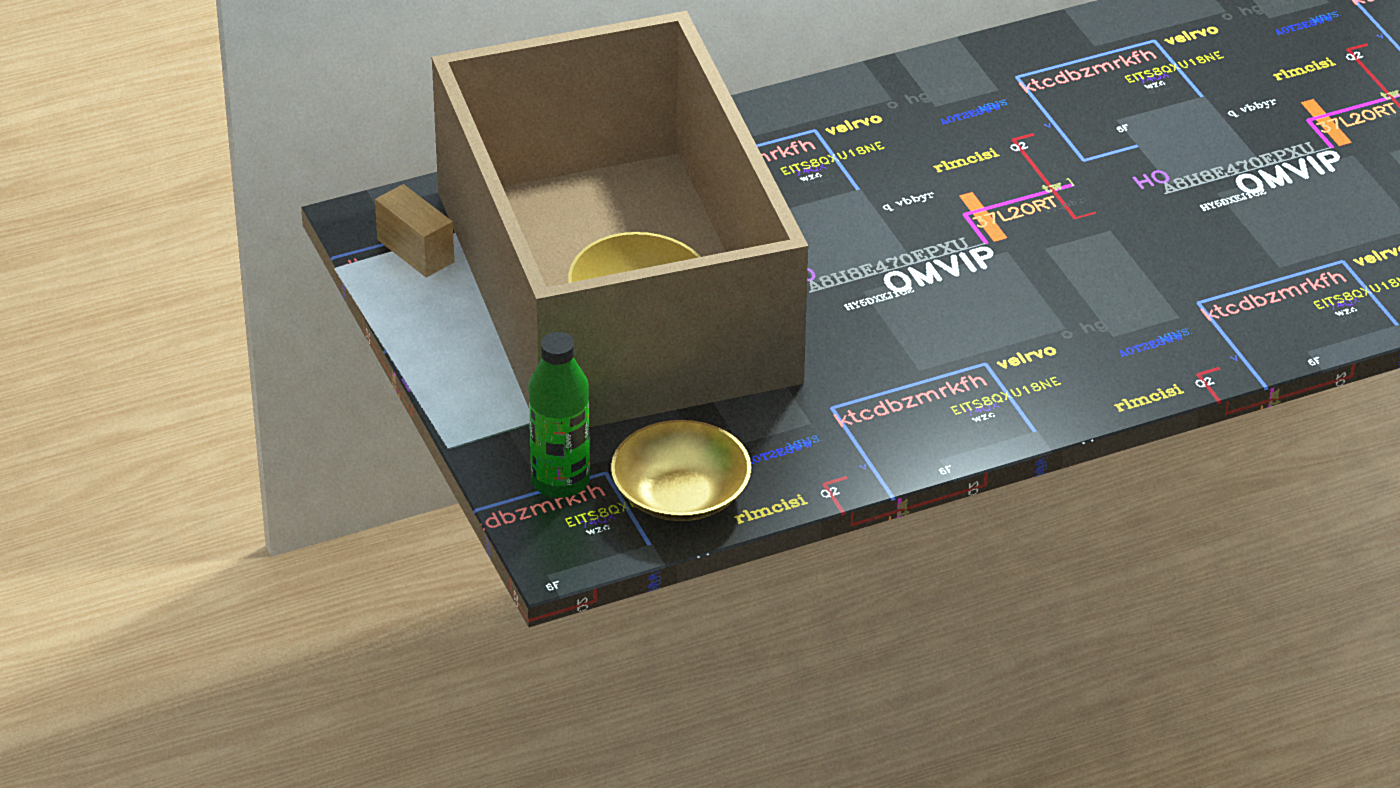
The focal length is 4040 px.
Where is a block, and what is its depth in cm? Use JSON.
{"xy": [414, 230], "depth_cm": 392.0}
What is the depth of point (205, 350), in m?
4.86
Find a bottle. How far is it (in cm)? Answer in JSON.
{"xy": [559, 420], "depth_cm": 365.2}
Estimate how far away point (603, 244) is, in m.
3.87
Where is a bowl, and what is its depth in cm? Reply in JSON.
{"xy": [681, 469], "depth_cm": 373.9}
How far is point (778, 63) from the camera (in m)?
4.44
